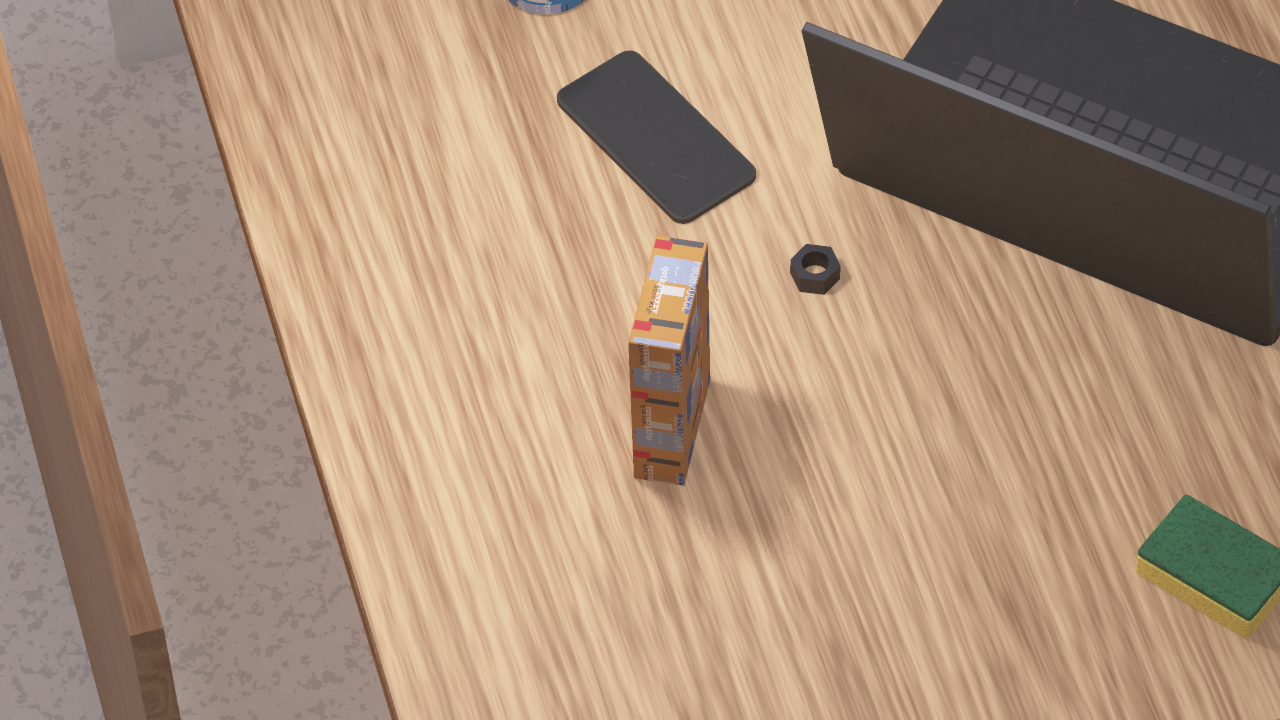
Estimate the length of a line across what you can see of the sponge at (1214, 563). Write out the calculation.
Physical size ≈ 6.7 cm
Opposite edges: (1190, 605), (1238, 525)
Size in the image = √((1238 - 1190)² + (605 - 525)²) = 93 px
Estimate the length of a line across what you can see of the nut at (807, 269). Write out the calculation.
Physical size ≈ 3.6 cm
Opposite edges: (790, 269), (839, 269)
Size in the image = 839 - 790 = 49 px
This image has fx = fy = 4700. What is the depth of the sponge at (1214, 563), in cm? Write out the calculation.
Depth = focal length · physical size / size in the image = 4700 · 6.7 / 93 = 338.6 cm
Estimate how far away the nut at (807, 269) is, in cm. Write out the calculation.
Depth = focal length · physical size / size in the image = 4700 · 3.6 / 49 = 345.3 cm
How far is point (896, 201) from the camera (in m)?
3.489
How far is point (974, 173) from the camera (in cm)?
337.8
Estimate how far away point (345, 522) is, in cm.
332.9
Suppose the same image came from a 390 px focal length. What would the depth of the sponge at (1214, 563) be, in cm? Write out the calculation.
Depth = focal length · physical size / size in the image = 390 · 6.7 / 93 = 28.1 cm
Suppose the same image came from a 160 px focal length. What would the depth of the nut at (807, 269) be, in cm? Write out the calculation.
Depth = focal length · physical size / size in the image = 160 · 3.6 / 49 = 11.8 cm
